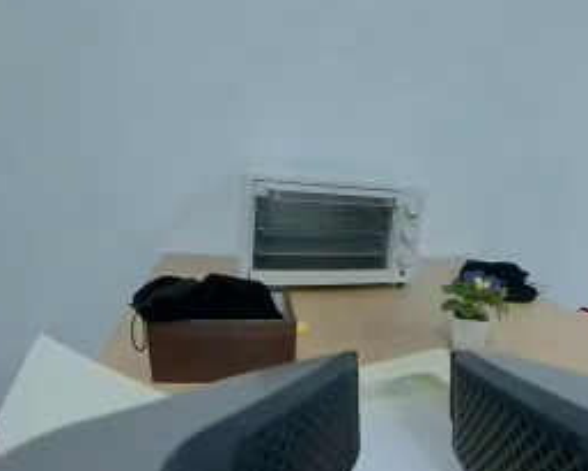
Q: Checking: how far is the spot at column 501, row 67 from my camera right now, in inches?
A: 38.8
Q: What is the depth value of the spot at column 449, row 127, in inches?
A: 40.1
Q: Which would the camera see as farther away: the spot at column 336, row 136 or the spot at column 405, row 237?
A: spot at column 336, row 136
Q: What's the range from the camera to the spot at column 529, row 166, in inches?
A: 43.3
